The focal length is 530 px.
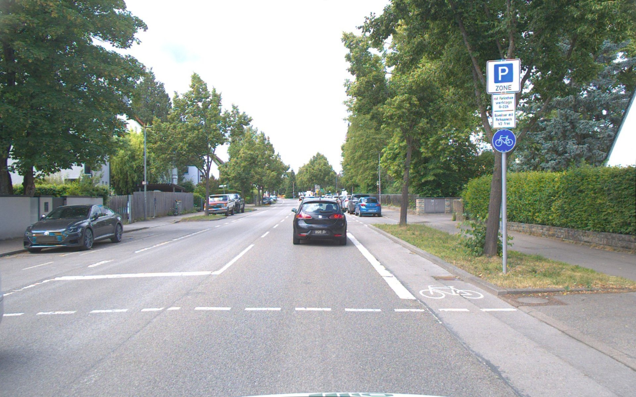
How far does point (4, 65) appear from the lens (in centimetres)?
1983

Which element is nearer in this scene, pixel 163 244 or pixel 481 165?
pixel 163 244

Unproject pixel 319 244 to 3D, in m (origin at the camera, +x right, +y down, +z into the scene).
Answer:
(-0.11, 1.51, 17.23)

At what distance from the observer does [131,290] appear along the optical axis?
883 cm

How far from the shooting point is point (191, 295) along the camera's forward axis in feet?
27.0

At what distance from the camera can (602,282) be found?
8.75 metres

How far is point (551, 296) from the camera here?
321 inches

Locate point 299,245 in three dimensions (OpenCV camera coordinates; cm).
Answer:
(-74, 148, 1647)

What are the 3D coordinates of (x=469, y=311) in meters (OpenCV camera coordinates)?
(1.98, 1.50, 7.23)

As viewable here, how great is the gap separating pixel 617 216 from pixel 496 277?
6.23 meters

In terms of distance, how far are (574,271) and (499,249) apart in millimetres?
4809

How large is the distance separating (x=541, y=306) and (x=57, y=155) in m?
18.5

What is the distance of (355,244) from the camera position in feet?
56.9

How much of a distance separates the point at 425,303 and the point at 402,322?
4.42ft

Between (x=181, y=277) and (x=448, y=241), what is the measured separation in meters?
10.6

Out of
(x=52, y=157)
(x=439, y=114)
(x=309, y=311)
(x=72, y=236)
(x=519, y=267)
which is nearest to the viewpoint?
(x=309, y=311)

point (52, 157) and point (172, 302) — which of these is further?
point (52, 157)

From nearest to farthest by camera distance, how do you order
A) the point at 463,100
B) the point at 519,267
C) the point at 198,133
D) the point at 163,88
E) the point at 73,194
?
the point at 519,267, the point at 463,100, the point at 73,194, the point at 198,133, the point at 163,88

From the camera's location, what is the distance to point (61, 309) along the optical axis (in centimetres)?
753

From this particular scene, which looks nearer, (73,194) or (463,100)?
(463,100)

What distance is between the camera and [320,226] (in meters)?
16.1

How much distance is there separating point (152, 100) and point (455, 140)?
1871 inches

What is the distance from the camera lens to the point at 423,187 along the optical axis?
41545 mm
